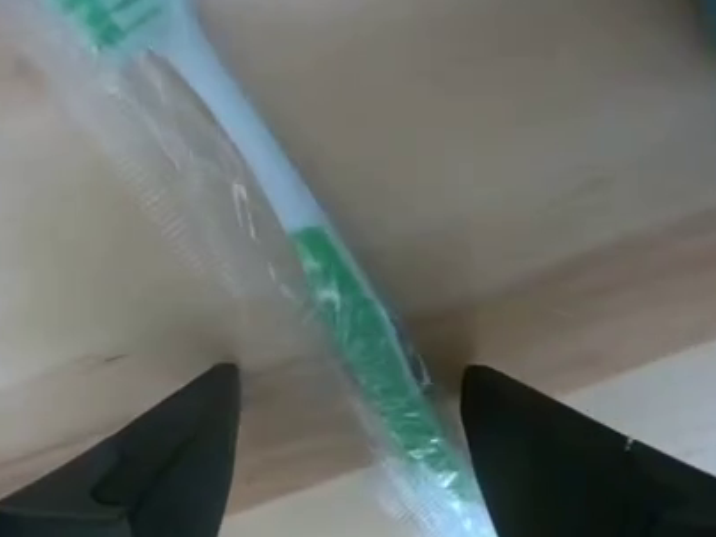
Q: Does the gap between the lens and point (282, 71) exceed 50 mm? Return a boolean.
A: true
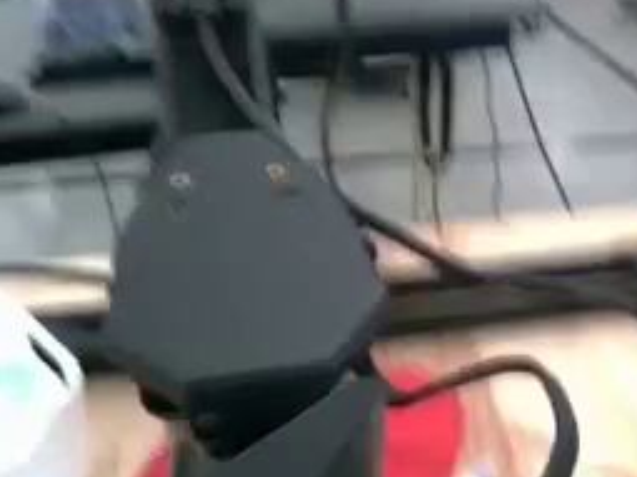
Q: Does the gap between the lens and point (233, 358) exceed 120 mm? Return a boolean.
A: true
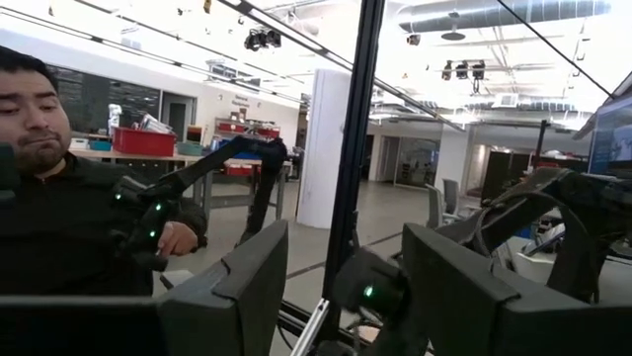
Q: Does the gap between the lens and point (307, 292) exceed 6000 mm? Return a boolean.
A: false
